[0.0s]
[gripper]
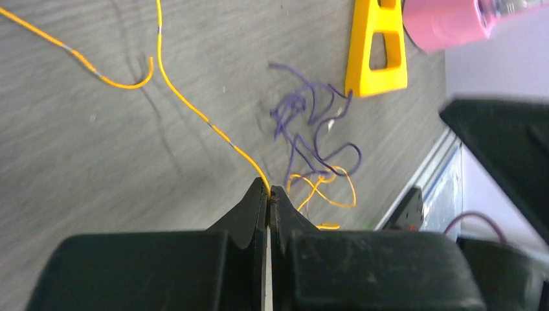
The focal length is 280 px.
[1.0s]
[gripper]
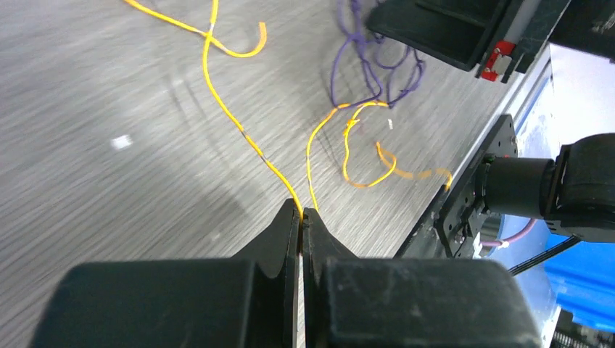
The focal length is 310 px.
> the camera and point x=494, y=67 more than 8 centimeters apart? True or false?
true
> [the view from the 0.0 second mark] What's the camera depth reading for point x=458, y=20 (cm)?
about 27.9 centimeters
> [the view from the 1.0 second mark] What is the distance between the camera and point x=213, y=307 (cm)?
about 3.1 centimeters
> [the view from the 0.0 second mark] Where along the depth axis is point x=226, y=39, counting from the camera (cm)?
about 16.0 centimeters
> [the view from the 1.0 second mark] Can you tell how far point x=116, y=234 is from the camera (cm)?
about 13.2 centimeters
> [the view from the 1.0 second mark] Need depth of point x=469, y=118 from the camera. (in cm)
about 33.5 centimeters
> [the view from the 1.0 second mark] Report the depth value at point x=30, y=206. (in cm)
about 11.3 centimeters
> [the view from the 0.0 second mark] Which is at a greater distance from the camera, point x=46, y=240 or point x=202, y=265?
point x=46, y=240
